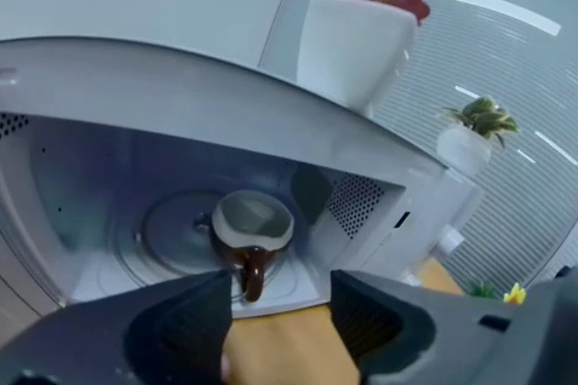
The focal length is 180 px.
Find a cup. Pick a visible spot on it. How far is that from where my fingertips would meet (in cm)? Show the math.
Where the fingertips would meet: at (299, 265), depth ~ 11.0 cm
Cup: at (264, 236), depth ~ 17.7 cm
Ahead = object depth - fingertip depth = 17.7 - 11.0 = 6.7 cm
Right of the fingertips ~ -3.0 cm
Down from the fingertips ~ 0.2 cm
Total distance = sqrt(ahead**2 + right**2 + down**2) = sqrt(6.7**2 + (-3.0)**2 + 0.2**2) = 7.3 cm
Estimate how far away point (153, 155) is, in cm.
28.3
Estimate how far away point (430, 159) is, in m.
0.12
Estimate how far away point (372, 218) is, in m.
0.16
